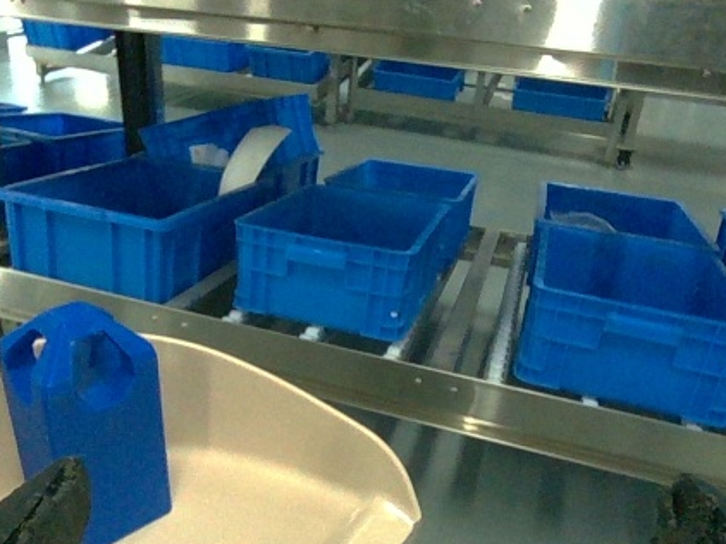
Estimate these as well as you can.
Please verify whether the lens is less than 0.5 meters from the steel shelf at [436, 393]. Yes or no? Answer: No
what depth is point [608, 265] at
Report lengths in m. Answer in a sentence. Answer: The camera is separated from point [608, 265] by 1.433 meters.
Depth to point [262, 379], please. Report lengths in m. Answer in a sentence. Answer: The range from the camera to point [262, 379] is 0.308 meters.
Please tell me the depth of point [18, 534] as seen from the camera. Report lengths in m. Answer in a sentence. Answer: The distance between the lens and point [18, 534] is 0.073 meters.
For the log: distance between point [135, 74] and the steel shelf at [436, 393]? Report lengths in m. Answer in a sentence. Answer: In the real scene, point [135, 74] and the steel shelf at [436, 393] are separated by 1.244 meters, point to point.
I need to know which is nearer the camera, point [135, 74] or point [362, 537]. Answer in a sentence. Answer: Comparing point [135, 74] and point [362, 537], the smaller distance from the camera belongs to point [362, 537].
